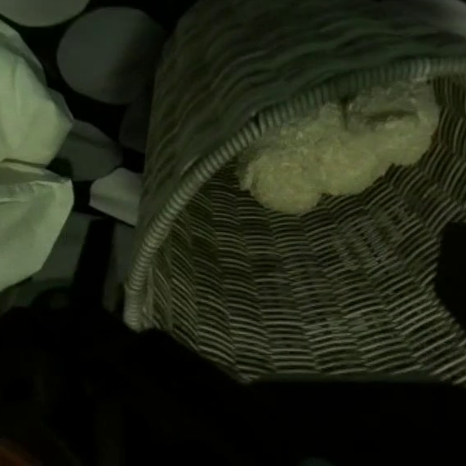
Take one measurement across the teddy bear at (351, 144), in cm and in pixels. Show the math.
Physical size ≈ 15.8 cm
Edges: (241, 185), (439, 112)
Size in pixels = √((439 - 241)² + (185 - 112)²) = 211 px
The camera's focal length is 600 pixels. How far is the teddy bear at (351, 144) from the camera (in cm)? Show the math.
Distance = focal length · physical size / size in pixels = 600 · 15.8 / 211 = 44.9 cm
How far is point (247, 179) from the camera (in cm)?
48.7
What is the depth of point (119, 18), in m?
0.489
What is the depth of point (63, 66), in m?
0.512
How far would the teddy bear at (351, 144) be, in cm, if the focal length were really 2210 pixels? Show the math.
Distance = focal length · physical size / size in pixels = 2210 · 15.8 / 211 = 165.5 cm
